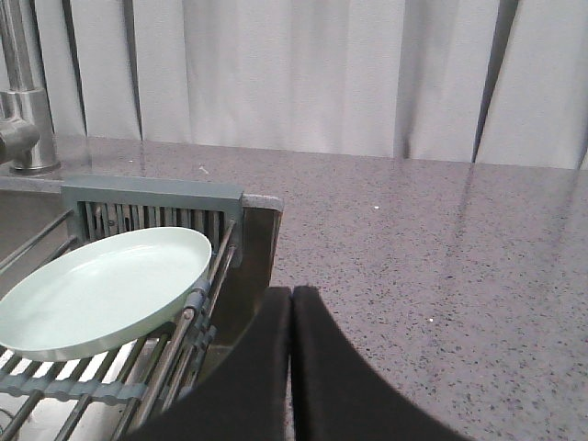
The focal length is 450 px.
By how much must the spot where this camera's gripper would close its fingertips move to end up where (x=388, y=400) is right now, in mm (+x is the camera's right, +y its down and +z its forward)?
(15, -1, -51)

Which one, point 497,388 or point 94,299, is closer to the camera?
point 497,388

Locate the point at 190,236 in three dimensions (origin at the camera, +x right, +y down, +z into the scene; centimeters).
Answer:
(-9.9, 2.9, 45.4)

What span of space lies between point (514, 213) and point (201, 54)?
1.444 ft

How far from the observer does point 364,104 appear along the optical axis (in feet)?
2.067

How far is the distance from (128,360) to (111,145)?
37.6 centimetres

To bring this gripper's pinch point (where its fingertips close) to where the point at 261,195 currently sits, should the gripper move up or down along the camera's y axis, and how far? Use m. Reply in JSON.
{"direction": "up", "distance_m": 0.044}

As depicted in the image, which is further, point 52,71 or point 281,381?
point 52,71

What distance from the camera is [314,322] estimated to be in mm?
95

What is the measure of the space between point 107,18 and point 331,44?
29.6cm

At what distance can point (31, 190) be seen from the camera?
51.4 centimetres

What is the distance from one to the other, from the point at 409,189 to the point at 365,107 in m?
0.154

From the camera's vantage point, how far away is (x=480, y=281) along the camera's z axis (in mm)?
363

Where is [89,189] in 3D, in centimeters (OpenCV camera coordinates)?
(-21.5, -1.9, 49.3)

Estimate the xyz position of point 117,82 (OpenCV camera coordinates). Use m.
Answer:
(-0.240, -0.175, 0.638)

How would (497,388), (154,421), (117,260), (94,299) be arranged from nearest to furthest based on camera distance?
(154,421)
(497,388)
(94,299)
(117,260)

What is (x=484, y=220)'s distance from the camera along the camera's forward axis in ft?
1.549

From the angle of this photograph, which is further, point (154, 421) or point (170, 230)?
point (170, 230)

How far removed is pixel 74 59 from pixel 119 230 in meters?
0.283

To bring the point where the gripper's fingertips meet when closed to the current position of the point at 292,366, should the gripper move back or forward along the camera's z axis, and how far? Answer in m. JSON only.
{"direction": "back", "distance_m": 0.024}

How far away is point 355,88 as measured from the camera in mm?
623

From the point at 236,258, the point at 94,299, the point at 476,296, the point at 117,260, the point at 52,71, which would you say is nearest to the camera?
the point at 476,296

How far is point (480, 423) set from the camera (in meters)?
0.237

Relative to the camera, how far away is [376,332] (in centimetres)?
30.0

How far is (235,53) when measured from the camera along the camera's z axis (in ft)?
2.017

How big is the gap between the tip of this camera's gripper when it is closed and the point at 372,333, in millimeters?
193

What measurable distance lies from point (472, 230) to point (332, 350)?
1.316 feet
